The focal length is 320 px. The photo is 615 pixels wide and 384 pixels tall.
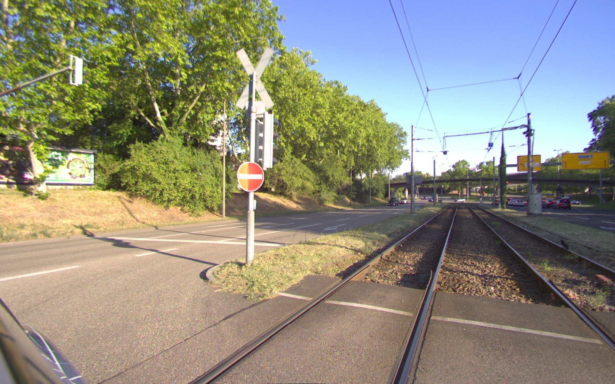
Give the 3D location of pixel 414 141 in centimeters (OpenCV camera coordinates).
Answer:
(1030, -442, 2961)

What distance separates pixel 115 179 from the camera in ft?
92.2

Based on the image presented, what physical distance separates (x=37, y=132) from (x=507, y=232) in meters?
27.3

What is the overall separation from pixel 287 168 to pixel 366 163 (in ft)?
109

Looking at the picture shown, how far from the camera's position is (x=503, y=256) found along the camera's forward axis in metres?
9.14

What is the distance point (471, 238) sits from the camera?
12905 mm

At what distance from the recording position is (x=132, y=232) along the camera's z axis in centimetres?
1664

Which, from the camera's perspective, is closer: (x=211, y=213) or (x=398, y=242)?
(x=398, y=242)

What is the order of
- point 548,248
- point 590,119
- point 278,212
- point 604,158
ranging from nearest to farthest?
1. point 548,248
2. point 278,212
3. point 604,158
4. point 590,119

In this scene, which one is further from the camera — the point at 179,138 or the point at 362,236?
the point at 179,138

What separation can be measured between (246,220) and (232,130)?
1651cm

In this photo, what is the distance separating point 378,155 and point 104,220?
53.5 meters

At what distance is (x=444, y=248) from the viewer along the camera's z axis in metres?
10.5

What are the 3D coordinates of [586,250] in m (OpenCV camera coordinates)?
(8.75, 1.79, 9.84)

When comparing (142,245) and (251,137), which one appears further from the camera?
(251,137)

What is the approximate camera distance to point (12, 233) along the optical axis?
1056 centimetres

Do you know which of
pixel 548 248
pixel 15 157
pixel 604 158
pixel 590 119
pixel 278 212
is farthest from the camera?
pixel 590 119

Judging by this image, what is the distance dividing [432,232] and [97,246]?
14.2m

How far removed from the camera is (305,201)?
154ft

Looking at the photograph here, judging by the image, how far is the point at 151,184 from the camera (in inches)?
921

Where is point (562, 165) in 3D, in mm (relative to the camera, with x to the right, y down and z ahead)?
(31657, -3012, 38865)

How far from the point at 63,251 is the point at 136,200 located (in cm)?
1406

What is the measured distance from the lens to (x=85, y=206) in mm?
19975
